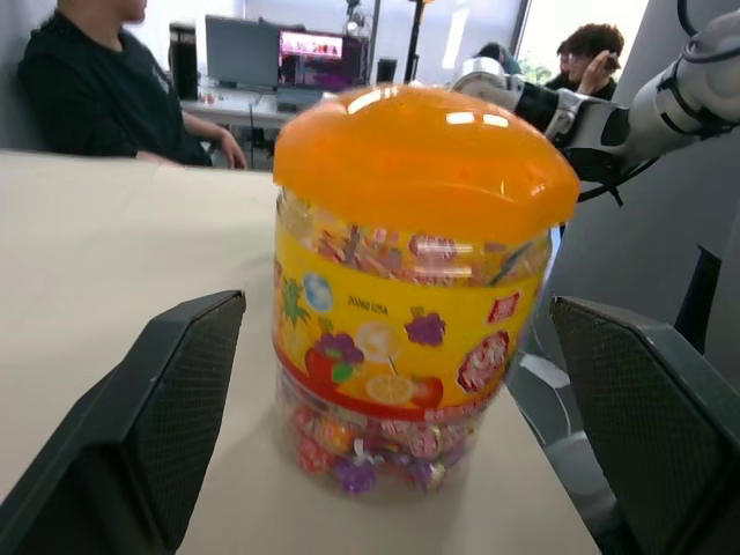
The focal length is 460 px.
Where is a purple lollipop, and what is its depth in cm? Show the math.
Position in the image: (355, 479)
Edge pixels: (335, 475), (375, 479)
Span in pixels = √((375 - 335)² + (479 - 475)²) = 40 px
Actual span ≈ 2.3 cm
Depth = focal length · actual span / span in pixels = 460 · 2.3 / 40 = 26.4 cm
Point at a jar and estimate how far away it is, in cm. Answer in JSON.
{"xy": [422, 199], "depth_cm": 16.5}
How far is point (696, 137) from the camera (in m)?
0.372
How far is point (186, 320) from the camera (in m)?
0.075
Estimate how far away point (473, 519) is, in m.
0.262
